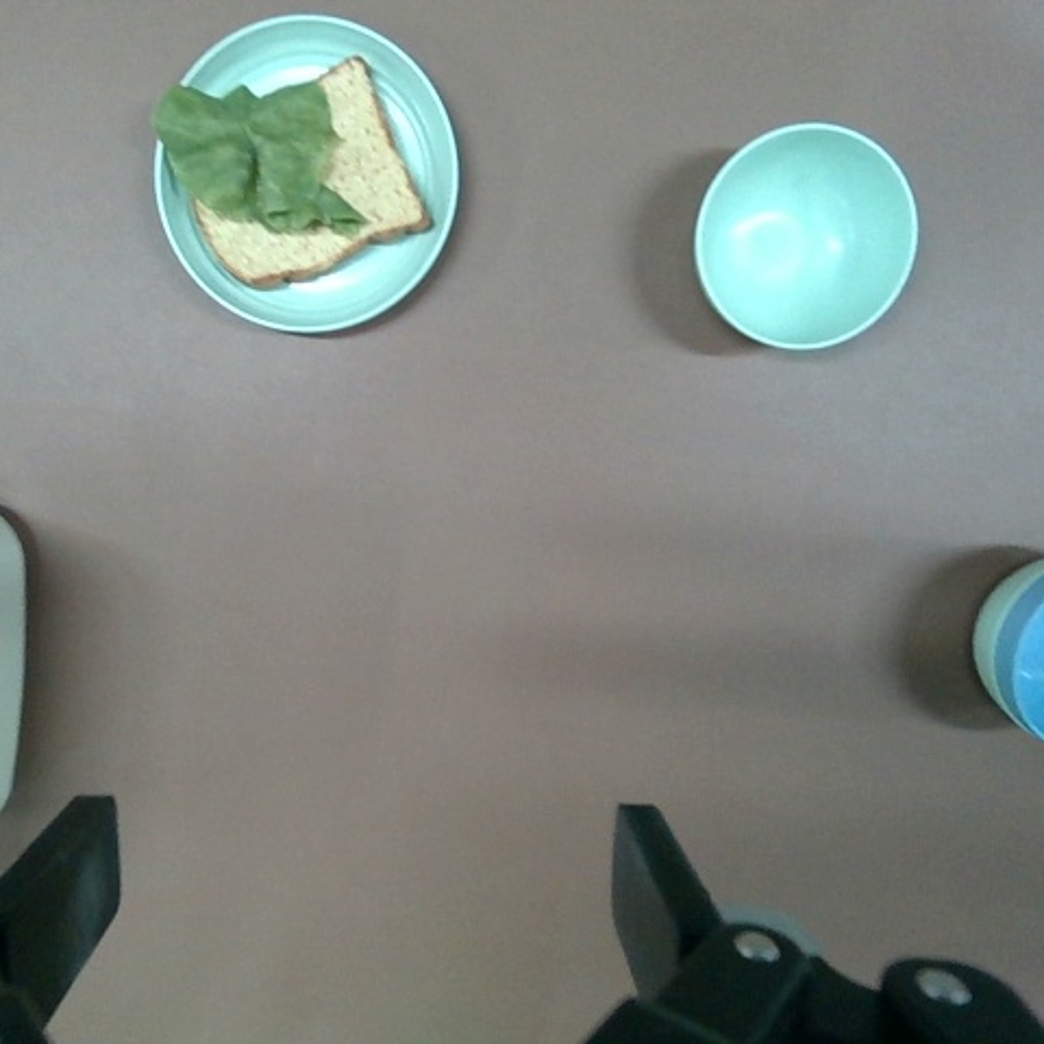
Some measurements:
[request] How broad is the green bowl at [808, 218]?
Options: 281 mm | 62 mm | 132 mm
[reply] 132 mm
